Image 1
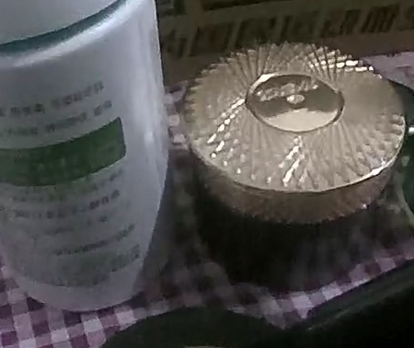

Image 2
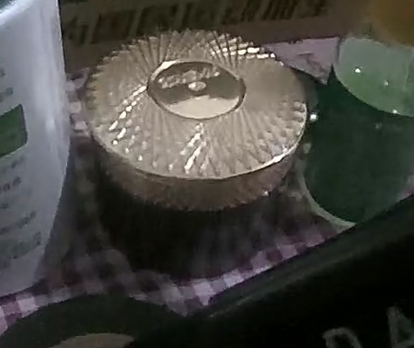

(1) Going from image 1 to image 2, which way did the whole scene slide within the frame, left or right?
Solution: left
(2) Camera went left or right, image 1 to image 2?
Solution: right
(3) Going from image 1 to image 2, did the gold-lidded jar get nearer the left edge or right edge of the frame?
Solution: left edge
